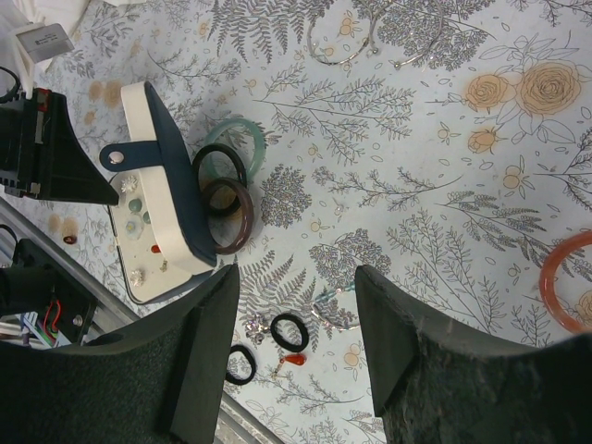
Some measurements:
Relative to the camera, the surface at 259,108 sits at a depth of 14.8in.
The distance of the surface at 367,185 from the surface at 484,412 is about 10.8in.
Going straight from the surface at 148,166 to the surface at 378,143 covers 7.5in.
The estimated depth of the surface at 148,166 from the camera is 10.4in.
The distance from the surface at 74,205 to the surface at 577,104 is 22.8in.
The surface at 367,185 sits 12.5in from the camera.
